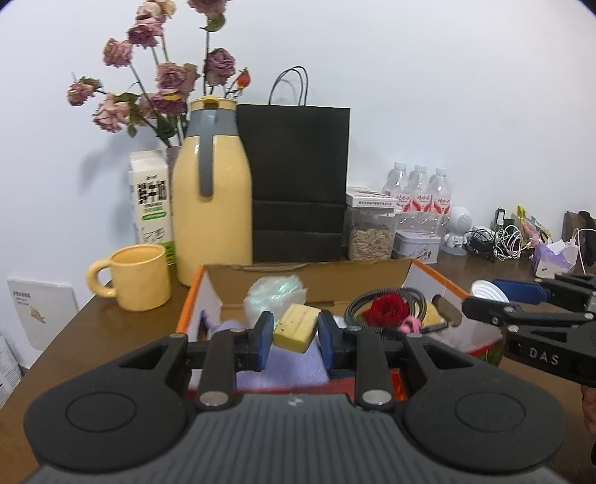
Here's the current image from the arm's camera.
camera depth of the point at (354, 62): 57.3 centimetres
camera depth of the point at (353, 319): 27.8 centimetres
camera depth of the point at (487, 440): 3.6 centimetres
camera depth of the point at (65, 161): 57.3 centimetres
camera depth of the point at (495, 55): 55.7 centimetres
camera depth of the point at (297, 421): 5.1 centimetres
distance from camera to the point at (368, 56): 56.8 centimetres
